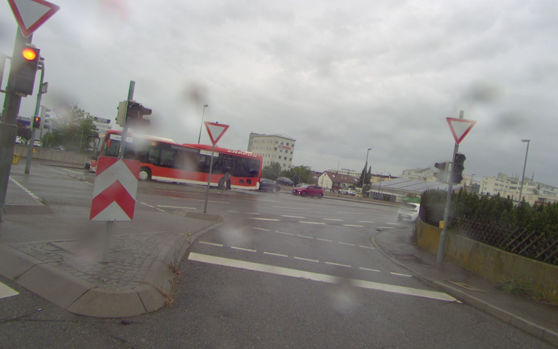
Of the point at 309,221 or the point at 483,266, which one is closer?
the point at 483,266

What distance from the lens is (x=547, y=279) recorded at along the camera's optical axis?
6.49 m

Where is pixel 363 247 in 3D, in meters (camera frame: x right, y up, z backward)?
(2.72, -2.25, -10.88)

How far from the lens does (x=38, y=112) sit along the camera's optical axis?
59.1ft

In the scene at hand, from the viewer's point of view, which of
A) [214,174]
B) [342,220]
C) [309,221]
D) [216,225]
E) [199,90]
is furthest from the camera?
[214,174]

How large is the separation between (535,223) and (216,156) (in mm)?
21967

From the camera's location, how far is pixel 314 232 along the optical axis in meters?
12.5

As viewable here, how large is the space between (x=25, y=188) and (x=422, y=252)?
13382mm

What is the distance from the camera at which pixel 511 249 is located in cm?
740

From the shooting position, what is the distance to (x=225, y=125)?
11471mm

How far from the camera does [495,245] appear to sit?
8398mm

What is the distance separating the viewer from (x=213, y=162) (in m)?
26.4

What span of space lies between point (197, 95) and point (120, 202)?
740 cm

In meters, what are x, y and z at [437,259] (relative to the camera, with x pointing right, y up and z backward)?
(4.79, -2.47, -10.10)

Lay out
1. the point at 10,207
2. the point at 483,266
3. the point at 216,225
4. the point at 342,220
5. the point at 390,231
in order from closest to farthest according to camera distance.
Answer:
1. the point at 10,207
2. the point at 483,266
3. the point at 216,225
4. the point at 390,231
5. the point at 342,220

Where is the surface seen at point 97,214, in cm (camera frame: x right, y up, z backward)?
(-458, -96, -902)

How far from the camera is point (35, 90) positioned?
661cm

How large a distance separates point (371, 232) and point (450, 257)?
6308mm

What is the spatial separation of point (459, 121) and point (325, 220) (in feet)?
30.5

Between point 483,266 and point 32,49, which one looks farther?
point 483,266

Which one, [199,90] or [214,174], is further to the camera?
[214,174]

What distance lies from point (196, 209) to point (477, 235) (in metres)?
9.70

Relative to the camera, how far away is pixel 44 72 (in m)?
6.64
